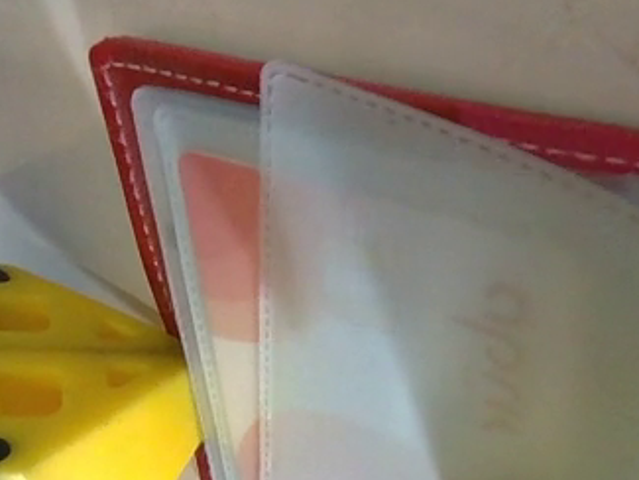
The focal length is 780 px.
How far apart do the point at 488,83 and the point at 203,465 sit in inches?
3.61

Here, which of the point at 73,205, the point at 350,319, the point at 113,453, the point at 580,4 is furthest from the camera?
the point at 73,205

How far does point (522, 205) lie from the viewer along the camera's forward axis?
0.07 m

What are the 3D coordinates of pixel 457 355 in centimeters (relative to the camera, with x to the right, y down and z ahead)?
(1.5, 1.3, 8.4)

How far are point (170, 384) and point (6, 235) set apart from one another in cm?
6.4

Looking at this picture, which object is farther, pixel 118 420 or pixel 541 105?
pixel 118 420

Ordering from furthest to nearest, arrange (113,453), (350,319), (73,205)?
(73,205) > (113,453) > (350,319)

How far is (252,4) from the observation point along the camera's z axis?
9.2cm

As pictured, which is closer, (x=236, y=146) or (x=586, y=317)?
(x=586, y=317)

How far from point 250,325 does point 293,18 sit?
41 mm

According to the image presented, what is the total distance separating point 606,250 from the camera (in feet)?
0.23

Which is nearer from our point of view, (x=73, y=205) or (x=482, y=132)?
(x=482, y=132)

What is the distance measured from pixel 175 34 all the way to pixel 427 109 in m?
0.04

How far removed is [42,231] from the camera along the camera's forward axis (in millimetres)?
154

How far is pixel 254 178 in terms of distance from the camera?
9.4 centimetres

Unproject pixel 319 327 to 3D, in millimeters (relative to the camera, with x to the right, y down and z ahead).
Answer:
(0, 11, 98)

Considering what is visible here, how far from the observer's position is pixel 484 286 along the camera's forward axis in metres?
0.08

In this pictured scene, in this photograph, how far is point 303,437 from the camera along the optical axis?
0.358 feet

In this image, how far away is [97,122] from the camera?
0.411ft

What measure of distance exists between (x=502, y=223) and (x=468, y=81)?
15 mm

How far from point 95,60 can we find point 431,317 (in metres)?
0.06

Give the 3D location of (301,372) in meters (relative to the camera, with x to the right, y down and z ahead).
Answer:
(-0.002, 0.018, 0.104)

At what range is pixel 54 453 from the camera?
0.10m
